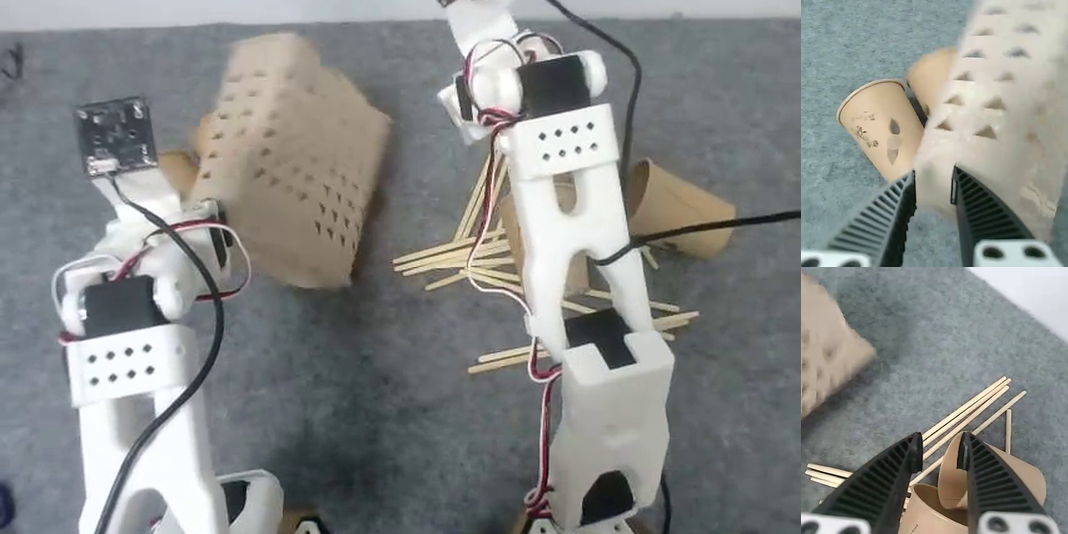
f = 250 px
Input: Camera distance of the point at 944,252?
Output: 21.0cm
Input: How far is the point at 848,157 located from the point at 869,62?
Output: 8.3cm
Input: What is the Euclidean distance between the point at 1013,115 and the point at 1001,216?
Output: 6.4cm
Input: Let me check the distance from the point at 952,231 to the point at 805,226.
Output: 12.0cm
Input: Identify whichever of the point at 952,231 and the point at 1001,216 lies farther from the camera.
Output: The point at 952,231
